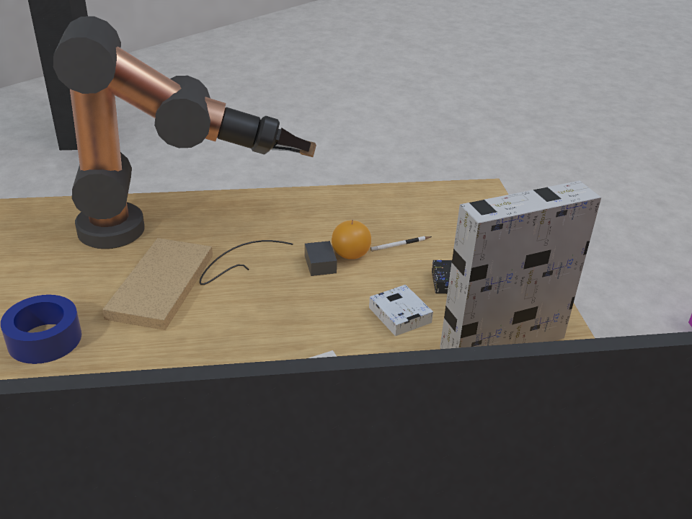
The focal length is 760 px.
what depth is the pen at (398, 243) at
(Unit: m)
Answer: 1.48
How long would a straight line from the surface at (129, 216) to the pen at (398, 243) be (m)?
Answer: 0.53
Which object lies further away from the lens, the block at (320, 258) or the surface at (454, 316)?
Answer: block at (320, 258)
